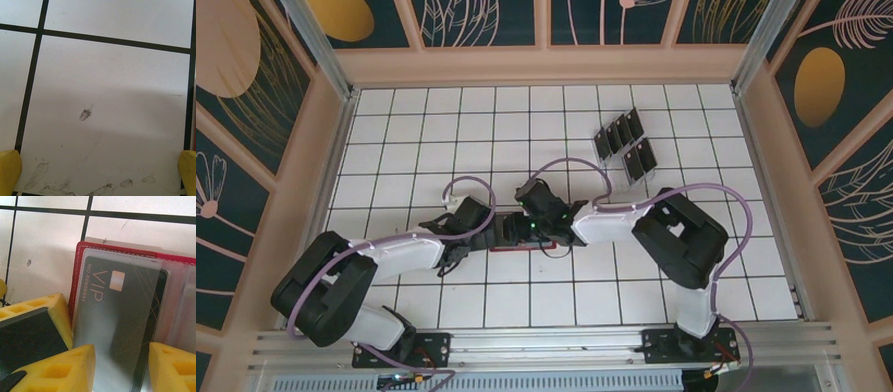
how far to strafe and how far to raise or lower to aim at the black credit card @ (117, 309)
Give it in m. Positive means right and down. -0.002, -0.015
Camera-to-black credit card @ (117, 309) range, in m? 0.104
